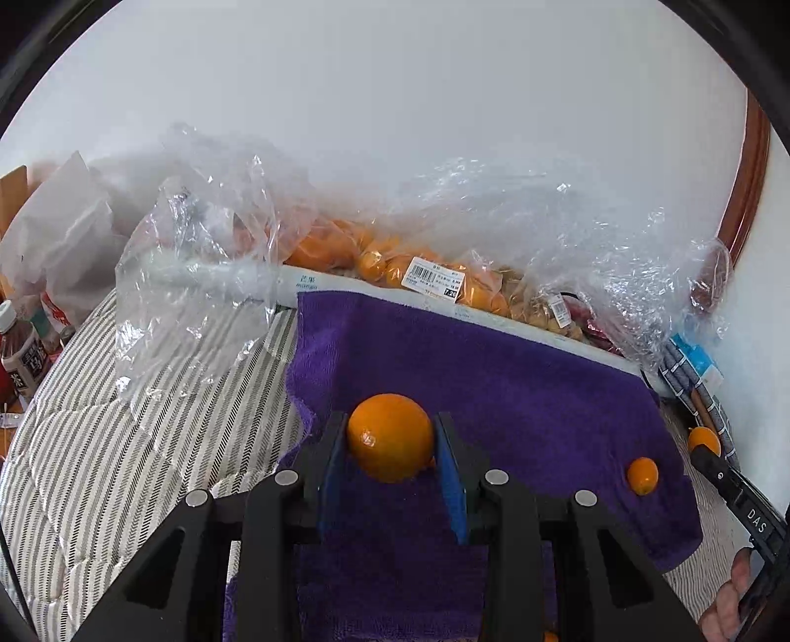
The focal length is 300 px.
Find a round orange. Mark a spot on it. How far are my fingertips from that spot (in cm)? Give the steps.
Where the fingertips would meet: at (389, 421), depth ~ 13.1 cm
Round orange: at (388, 433), depth ~ 10.4 cm
Ahead = object depth - fingertip depth = 10.4 - 13.1 = -2.7 cm
Right of the fingertips ~ 0.0 cm
Down from the fingertips ~ -0.3 cm
Total distance = sqrt(ahead**2 + right**2 + down**2) = sqrt((-2.7)**2 + 0.0**2 + (-0.3)**2) = 2.7 cm
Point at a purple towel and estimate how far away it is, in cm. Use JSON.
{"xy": [561, 420], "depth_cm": 22.0}
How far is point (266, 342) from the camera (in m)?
0.216
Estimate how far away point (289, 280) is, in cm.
22.7
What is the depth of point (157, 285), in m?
0.154
